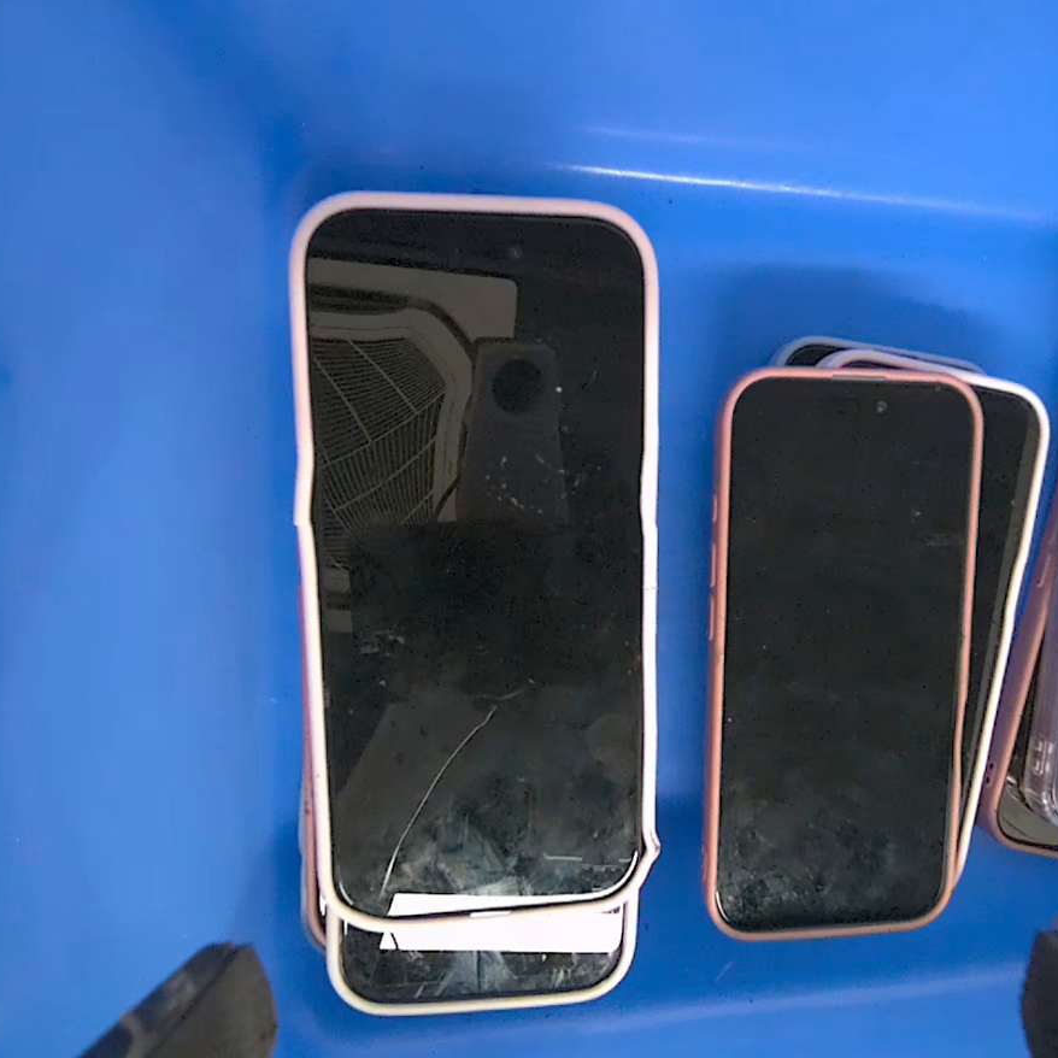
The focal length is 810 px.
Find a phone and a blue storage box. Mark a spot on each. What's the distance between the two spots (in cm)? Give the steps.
Phone: pixel (851, 456), depth ≈ 21.6 cm
Blue storage box: pixel (995, 69), depth ≈ 18.0 cm
Difference in the image plane ≈ 8.1 cm
Depth difference = 21.6 − 18.0 = 3.6 cm
Distance = √(difference in the image plane² + depth difference²) = √(8.1² + 3.6²) = 8.9 cm
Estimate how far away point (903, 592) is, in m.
0.223
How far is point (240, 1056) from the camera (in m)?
0.088
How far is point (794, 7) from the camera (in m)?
0.162
